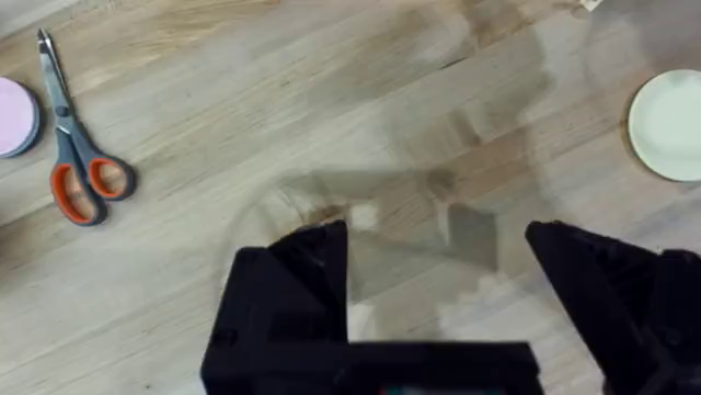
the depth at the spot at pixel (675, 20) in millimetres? 418
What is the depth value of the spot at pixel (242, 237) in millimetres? 410
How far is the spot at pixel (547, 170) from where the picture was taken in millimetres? 412
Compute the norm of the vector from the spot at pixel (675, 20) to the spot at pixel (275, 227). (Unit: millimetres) 470
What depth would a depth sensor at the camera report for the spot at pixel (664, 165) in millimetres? 408
